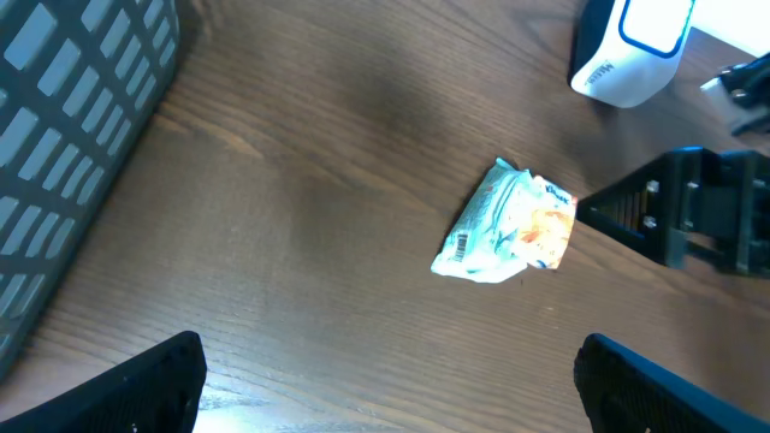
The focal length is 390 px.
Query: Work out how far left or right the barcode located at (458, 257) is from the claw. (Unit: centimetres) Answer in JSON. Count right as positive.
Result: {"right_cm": 6.1}
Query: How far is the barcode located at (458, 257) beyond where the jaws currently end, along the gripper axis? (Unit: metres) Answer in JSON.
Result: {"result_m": 0.216}
